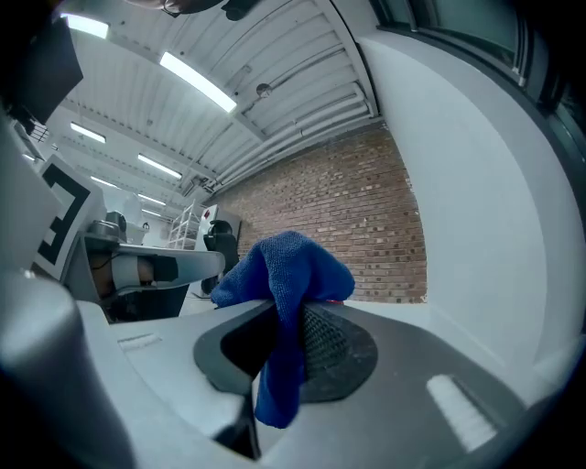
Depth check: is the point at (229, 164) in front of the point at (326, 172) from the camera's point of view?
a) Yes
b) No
b) No
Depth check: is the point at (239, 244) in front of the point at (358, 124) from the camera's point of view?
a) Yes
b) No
b) No
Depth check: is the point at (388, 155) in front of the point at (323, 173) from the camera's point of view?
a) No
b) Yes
b) Yes
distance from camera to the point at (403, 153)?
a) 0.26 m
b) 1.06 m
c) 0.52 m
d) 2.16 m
b) 1.06 m
